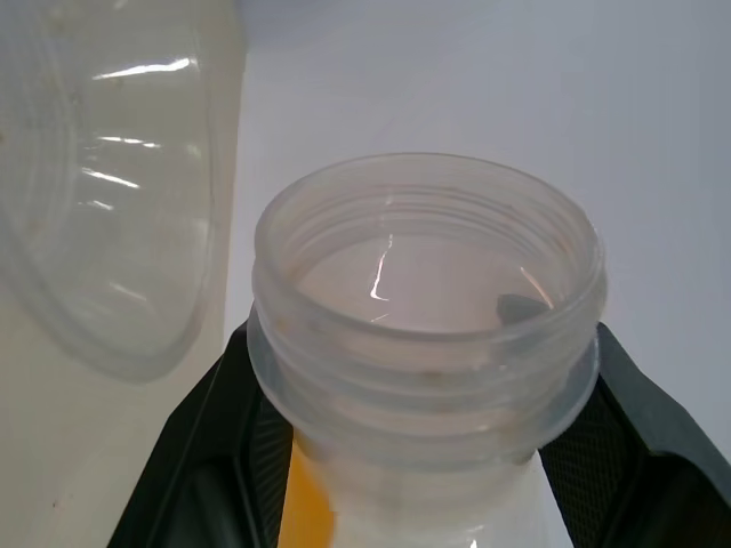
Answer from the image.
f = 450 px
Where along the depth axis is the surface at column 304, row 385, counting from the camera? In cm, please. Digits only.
6.6
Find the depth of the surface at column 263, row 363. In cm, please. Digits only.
6.7
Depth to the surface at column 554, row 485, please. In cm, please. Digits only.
7.6
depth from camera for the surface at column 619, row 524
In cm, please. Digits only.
6.3
